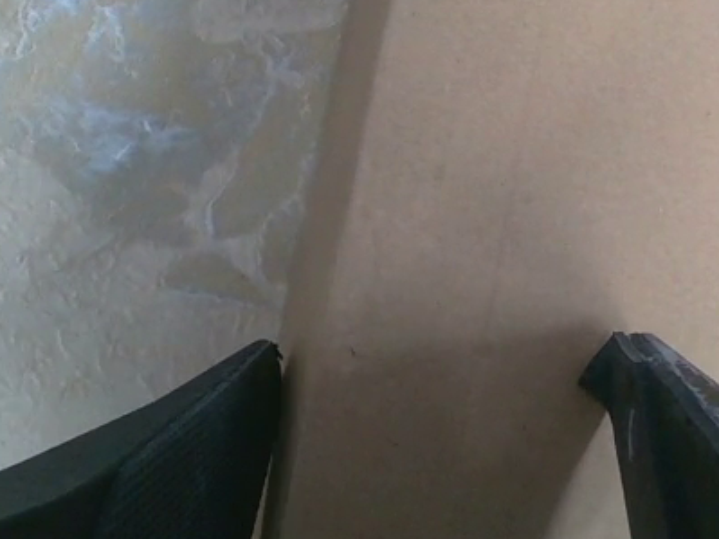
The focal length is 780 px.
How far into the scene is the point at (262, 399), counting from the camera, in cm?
The point at (262, 399) sits about 13.5 cm away.
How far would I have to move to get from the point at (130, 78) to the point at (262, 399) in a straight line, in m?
That's roughly 0.080 m.
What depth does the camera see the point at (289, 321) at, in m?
Approximately 0.177 m.
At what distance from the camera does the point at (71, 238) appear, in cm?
Looks like 16.9 cm.
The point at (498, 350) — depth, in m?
Roughly 0.145 m from the viewpoint.
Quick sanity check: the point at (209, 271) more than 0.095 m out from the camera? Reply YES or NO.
YES.
